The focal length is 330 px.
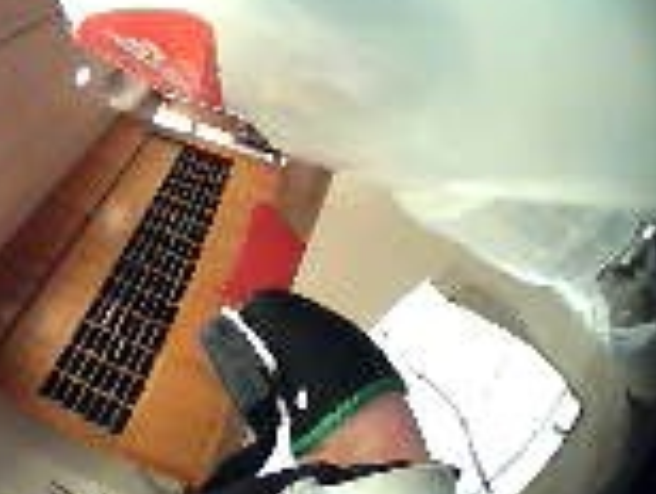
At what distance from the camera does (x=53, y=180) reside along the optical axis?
290.1cm

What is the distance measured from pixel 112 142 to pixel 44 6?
94.18 inches

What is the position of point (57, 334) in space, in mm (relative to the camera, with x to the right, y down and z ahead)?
(-2396, 985, 2393)

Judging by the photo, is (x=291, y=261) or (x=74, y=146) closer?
(x=291, y=261)

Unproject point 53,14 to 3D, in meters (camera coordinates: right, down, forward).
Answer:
(-2.193, -2.119, 1.725)

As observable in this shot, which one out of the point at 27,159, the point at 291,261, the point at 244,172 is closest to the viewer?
the point at 291,261

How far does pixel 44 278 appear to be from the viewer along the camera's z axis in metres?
2.537

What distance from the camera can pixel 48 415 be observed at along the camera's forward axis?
2.065m

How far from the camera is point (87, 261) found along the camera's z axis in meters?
2.883

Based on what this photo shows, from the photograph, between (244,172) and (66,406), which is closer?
(66,406)

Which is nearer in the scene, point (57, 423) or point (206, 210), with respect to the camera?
point (57, 423)

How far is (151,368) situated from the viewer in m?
2.792

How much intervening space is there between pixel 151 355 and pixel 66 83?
3.060m

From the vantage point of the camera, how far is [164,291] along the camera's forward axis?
10.601 feet

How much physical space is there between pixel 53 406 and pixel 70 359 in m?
0.483

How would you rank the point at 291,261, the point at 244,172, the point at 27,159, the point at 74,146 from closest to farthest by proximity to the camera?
1. the point at 291,261
2. the point at 27,159
3. the point at 74,146
4. the point at 244,172

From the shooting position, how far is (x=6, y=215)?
2.222m

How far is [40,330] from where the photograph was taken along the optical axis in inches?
90.89

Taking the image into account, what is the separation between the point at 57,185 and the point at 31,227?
70.8 cm

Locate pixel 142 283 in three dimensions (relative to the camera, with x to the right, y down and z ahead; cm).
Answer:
(-187.8, 44.7, 314.1)

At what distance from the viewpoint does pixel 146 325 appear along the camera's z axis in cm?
295.9

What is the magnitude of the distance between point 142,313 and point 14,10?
3.141 meters

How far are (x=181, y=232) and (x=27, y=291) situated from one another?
6.280ft
